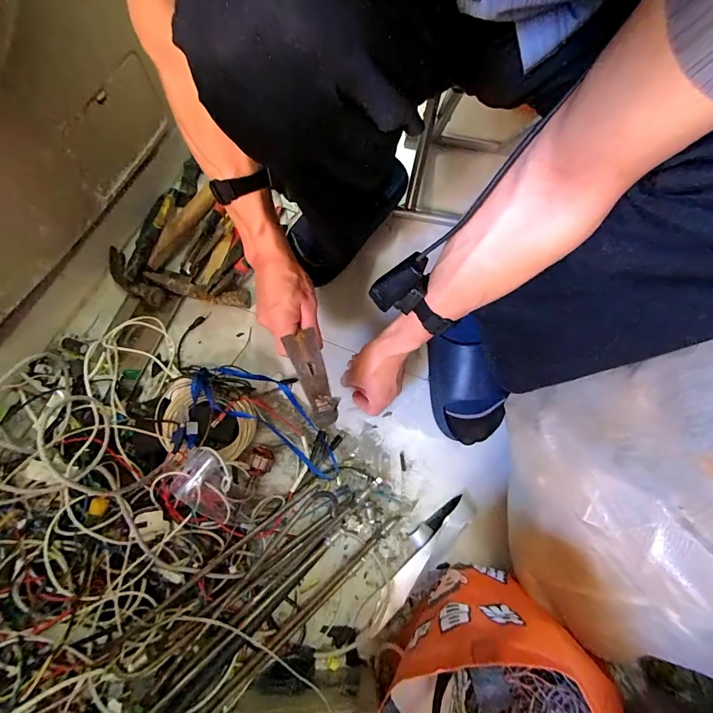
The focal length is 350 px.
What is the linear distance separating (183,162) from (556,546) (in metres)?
0.852

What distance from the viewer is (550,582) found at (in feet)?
1.286

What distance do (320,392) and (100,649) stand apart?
38.8 cm

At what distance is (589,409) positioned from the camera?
0.338 m

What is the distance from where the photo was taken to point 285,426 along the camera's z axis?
0.529 m

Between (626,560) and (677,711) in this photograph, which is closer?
(626,560)

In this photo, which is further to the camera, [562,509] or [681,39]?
[562,509]

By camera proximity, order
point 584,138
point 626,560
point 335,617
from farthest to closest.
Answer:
point 335,617, point 626,560, point 584,138

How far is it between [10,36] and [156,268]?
301 millimetres

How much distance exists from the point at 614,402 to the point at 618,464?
0.179 ft

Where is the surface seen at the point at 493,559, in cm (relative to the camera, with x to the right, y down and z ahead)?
(19.4, 28.8, 49.3)

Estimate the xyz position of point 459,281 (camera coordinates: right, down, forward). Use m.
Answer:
(0.097, -0.070, 0.327)

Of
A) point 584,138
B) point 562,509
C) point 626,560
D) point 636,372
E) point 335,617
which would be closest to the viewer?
point 584,138

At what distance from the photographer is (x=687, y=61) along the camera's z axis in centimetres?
16.0

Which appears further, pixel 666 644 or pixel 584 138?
pixel 666 644

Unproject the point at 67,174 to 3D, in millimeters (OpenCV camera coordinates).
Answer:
(-376, -237, 452)

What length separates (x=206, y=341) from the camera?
57.3 cm

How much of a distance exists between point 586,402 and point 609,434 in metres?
0.037

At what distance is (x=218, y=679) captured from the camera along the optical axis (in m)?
0.395

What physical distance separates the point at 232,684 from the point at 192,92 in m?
0.626

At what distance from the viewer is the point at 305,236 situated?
572mm

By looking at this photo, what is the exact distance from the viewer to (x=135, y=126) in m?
0.519

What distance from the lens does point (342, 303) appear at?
2.024ft
